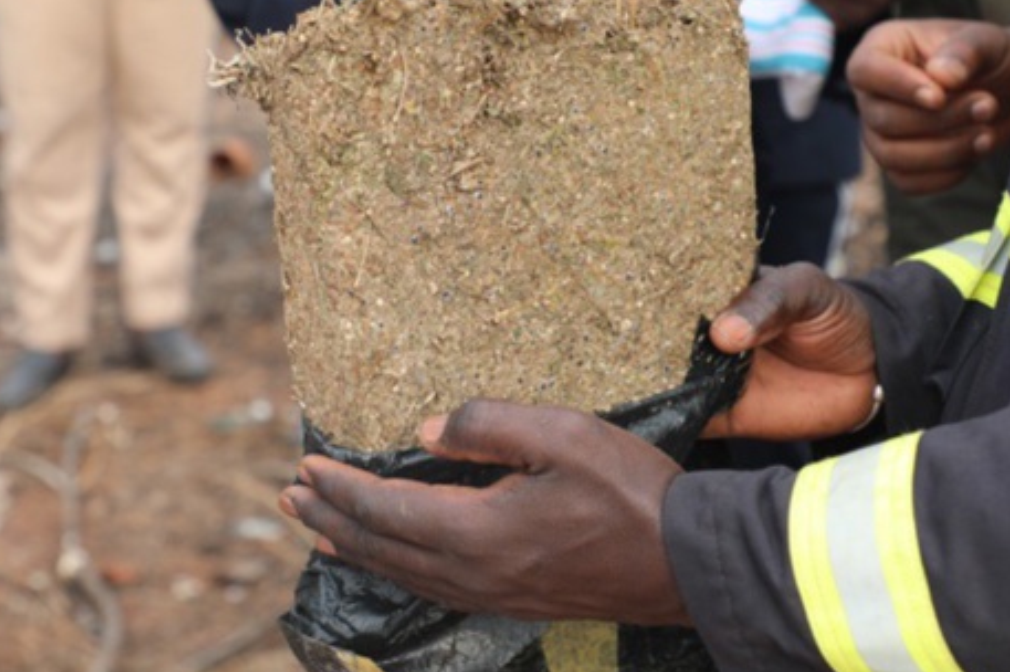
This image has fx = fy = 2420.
- range to the compressed block of dried plant material located at <505, 186>: 1.2 m.
